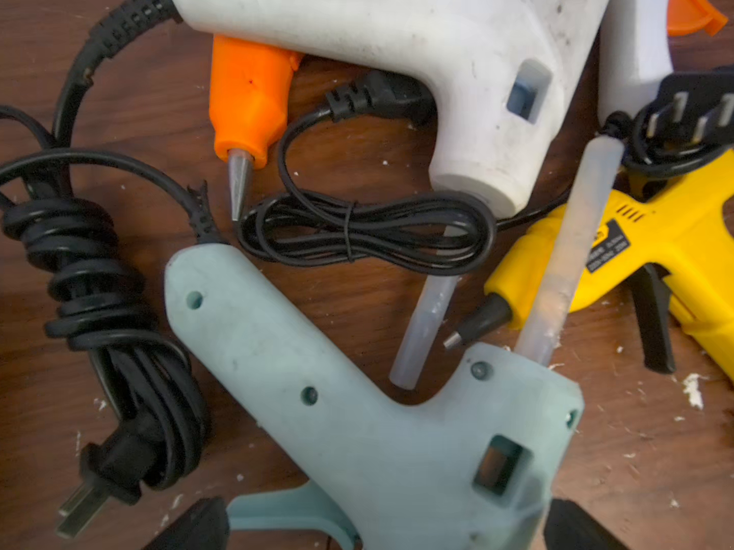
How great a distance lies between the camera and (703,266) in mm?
125

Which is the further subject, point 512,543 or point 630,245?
point 630,245

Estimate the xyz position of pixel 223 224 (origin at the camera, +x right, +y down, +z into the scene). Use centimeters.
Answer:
(-6.0, -1.9, 14.8)

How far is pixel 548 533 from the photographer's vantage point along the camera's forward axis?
83 millimetres

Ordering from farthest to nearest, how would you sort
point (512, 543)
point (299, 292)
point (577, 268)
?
1. point (299, 292)
2. point (577, 268)
3. point (512, 543)

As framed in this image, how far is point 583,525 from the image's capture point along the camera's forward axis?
72 mm

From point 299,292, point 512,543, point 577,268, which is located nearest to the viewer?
point 512,543

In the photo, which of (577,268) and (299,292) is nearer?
(577,268)

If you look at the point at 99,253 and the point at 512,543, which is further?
the point at 99,253

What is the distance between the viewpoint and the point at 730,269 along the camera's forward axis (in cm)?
12.6

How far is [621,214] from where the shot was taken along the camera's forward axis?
0.124 metres

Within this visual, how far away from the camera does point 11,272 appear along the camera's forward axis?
141mm

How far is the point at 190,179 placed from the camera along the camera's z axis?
0.153m

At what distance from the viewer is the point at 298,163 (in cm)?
15.6

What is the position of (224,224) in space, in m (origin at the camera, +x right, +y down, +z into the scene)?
(-0.059, -0.019, 0.148)

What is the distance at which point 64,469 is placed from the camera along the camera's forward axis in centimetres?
12.5

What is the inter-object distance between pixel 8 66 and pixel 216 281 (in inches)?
5.61

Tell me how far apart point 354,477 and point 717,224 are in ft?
0.517

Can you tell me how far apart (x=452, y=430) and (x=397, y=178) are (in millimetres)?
103

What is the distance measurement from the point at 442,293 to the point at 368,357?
0.128ft

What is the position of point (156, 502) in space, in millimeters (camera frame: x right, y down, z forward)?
(-78, 80, 124)

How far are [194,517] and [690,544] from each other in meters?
0.191
